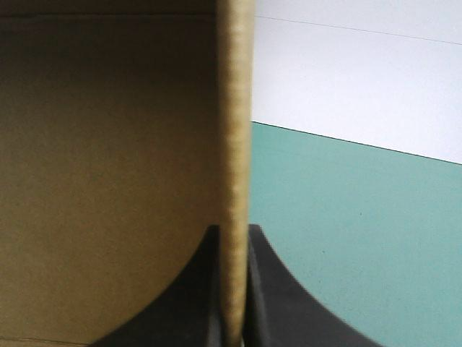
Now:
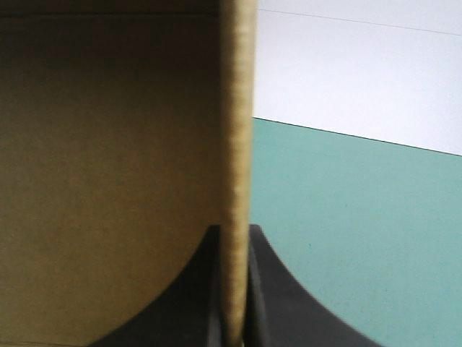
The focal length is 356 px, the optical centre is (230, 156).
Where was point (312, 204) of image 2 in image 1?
[325, 212]
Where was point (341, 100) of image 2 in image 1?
[355, 110]
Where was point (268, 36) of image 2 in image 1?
[284, 46]
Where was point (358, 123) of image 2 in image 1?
[372, 133]
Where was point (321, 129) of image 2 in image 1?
[335, 137]
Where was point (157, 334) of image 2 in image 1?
on the gripper
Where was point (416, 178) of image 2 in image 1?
[430, 189]
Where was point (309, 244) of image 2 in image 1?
[321, 251]
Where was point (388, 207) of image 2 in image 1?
[401, 216]
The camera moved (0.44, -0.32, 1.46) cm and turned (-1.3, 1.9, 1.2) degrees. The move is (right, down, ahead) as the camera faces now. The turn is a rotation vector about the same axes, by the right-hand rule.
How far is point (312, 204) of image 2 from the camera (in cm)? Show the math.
Match in image 1: (325, 212)
Lens distortion: small
Without the rotation = (325, 212) rotated by (1.3, -1.9, -1.2) degrees = (313, 201)
Shift in y = 201 - 204 = -3 px, too small to triangulate
Depth ~ 54.5 cm
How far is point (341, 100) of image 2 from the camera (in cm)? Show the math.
Match in image 1: (355, 110)
Lens distortion: small
Without the rotation = (355, 110) rotated by (1.3, -1.9, -1.2) degrees = (341, 100)
Shift in x = 341 - 341 = 0 px, too small to triangulate
Depth ~ 62.6 cm
